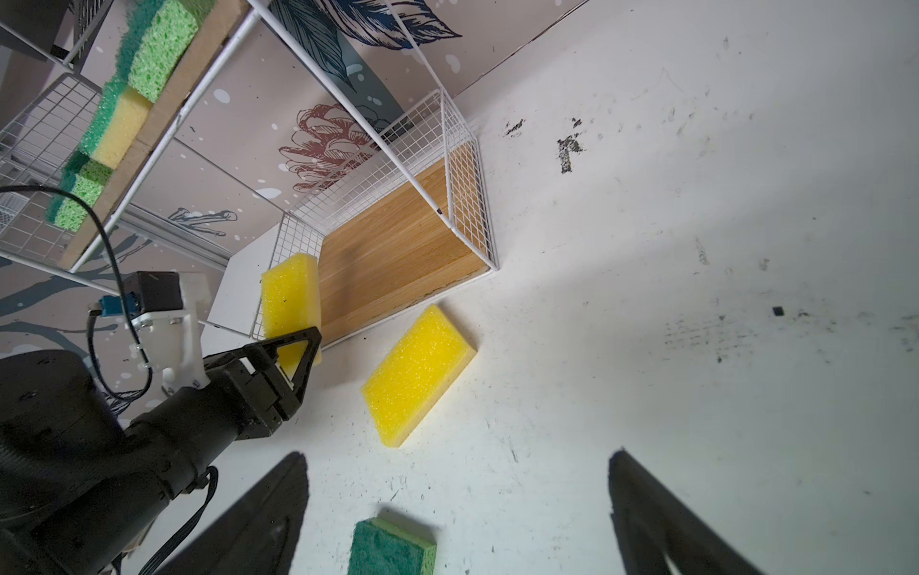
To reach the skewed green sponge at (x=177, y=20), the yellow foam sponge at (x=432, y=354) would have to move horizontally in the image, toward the left.
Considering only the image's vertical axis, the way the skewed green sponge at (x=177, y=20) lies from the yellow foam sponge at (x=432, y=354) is up.
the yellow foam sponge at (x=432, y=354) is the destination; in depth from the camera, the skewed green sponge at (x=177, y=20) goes farther
